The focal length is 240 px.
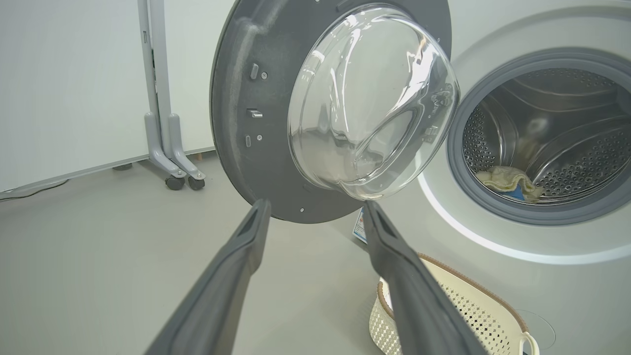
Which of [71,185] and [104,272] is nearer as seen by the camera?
[104,272]

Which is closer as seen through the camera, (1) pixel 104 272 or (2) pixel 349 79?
(2) pixel 349 79

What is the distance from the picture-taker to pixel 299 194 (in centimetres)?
40.5

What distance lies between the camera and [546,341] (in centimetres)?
49.2

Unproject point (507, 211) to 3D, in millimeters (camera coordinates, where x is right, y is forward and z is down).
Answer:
(415, 507, 83)

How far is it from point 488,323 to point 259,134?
2.105 feet

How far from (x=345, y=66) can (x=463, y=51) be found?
13.86 inches

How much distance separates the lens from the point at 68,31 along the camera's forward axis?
60.3 cm

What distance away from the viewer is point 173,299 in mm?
534

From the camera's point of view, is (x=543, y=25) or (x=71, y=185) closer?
(x=543, y=25)

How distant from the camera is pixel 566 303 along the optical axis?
45.3cm

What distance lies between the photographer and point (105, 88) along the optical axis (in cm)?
72.3

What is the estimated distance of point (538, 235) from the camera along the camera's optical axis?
18.84 inches

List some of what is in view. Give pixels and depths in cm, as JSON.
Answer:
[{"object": "white panel", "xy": [69, 84], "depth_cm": 65.5}, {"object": "grey floor", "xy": [98, 256], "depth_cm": 59.0}, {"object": "grey wheeled stand", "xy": [156, 133], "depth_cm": 90.1}]

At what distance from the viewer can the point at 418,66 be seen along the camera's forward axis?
281 mm

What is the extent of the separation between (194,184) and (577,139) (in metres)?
1.227

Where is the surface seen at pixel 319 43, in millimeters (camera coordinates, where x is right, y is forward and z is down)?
(6, 284, -154)

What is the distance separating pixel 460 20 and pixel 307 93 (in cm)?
38.9
